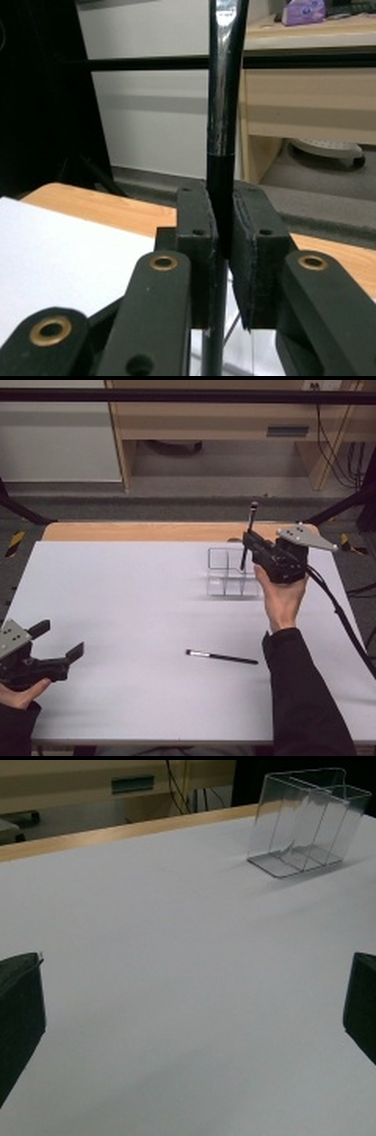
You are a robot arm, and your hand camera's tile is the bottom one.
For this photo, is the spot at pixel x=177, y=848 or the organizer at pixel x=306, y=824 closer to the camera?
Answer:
The organizer at pixel x=306, y=824
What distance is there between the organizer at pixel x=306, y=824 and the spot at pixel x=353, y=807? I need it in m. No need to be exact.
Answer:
About 0.07m
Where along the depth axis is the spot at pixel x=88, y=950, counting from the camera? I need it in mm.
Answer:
About 275mm
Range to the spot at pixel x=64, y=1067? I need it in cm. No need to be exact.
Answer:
About 19cm
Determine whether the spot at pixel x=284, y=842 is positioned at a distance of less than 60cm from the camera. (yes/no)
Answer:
Yes
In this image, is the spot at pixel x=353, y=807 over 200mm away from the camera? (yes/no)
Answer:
Yes
